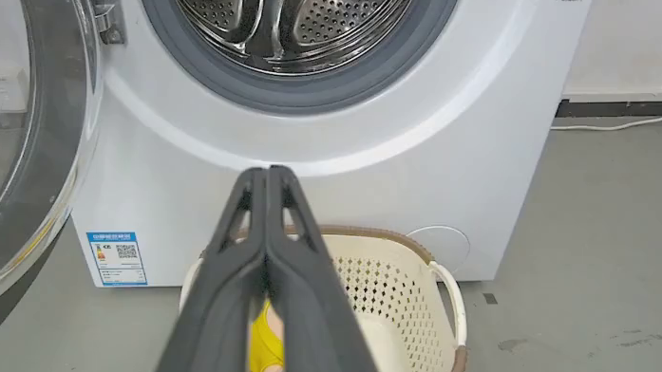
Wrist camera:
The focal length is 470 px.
Point (468, 112) to point (459, 82), how far, in cm? A rough figure will do. ~4 centimeters.
Distance to point (653, 147) exceeds distance to point (440, 165) by how much, in cm? A rough figure will do. ~53 centimeters.
Is point (133, 6) or is point (468, 112) the farther one from the camera? Point (468, 112).
Estimate how far from the lens point (515, 67) is. (Unit: cm) A rough figure will do. ~53 centimeters.
